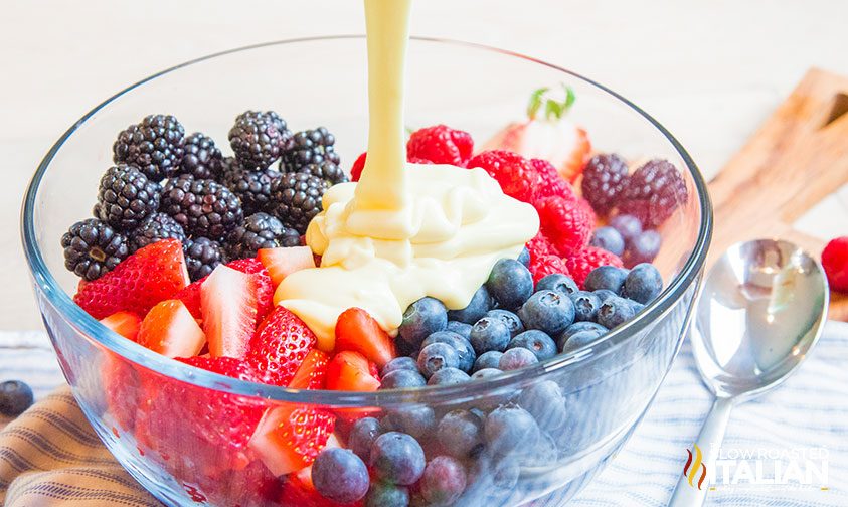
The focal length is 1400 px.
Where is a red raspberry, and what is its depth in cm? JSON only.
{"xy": [510, 173], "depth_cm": 49.1}
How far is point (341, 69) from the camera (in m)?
0.563
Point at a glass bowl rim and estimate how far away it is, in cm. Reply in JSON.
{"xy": [343, 396], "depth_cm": 36.3}
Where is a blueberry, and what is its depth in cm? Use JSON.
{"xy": [547, 312], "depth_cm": 42.6}
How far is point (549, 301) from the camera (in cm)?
42.8
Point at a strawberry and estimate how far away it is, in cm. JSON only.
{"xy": [136, 282], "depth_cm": 45.1}
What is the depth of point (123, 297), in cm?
45.2
